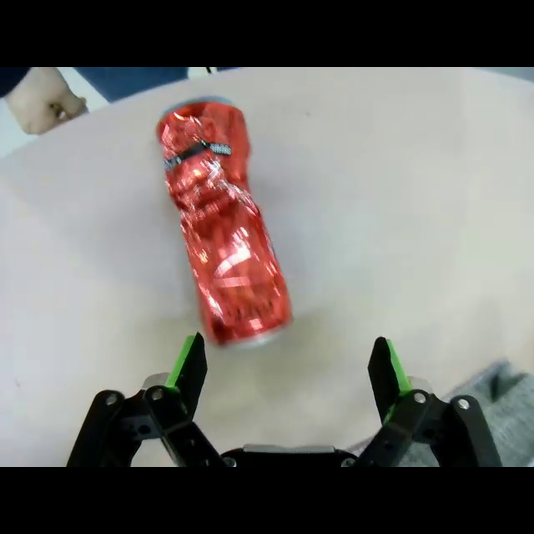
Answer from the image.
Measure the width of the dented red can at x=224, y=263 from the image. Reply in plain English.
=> Width-wise, the dented red can at x=224, y=263 comes in at 41 millimeters.
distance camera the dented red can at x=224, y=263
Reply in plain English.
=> The z-distance from the camera to the dented red can at x=224, y=263 is 144 millimeters.
